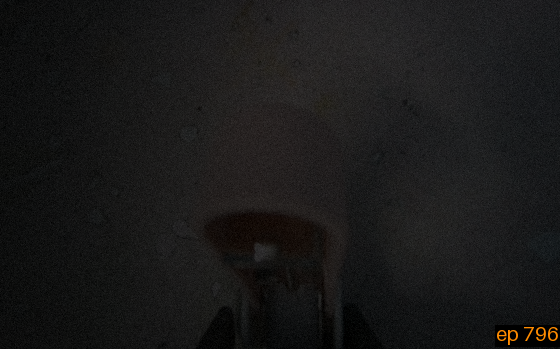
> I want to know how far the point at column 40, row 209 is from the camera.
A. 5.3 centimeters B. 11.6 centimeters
B. 11.6 centimeters
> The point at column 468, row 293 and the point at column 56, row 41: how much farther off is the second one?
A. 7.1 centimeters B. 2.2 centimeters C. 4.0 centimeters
B. 2.2 centimeters
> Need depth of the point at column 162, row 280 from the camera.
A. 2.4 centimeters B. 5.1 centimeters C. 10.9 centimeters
C. 10.9 centimeters
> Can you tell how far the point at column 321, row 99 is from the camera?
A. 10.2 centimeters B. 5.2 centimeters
A. 10.2 centimeters
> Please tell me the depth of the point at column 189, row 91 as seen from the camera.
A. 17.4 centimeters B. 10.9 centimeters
B. 10.9 centimeters
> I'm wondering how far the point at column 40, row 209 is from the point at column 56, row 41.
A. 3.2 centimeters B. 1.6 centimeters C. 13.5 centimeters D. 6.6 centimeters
D. 6.6 centimeters
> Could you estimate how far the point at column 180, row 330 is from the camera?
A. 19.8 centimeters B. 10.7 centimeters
B. 10.7 centimeters
